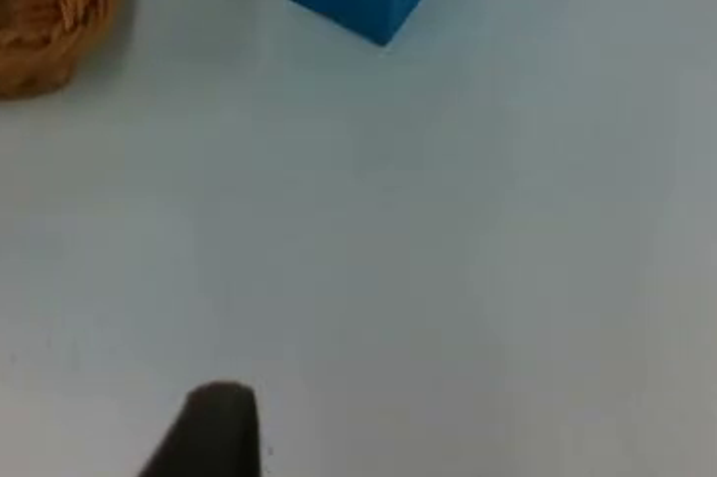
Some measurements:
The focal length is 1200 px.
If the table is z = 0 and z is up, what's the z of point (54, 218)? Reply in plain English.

Point (54, 218) is 0.0 inches above the table.

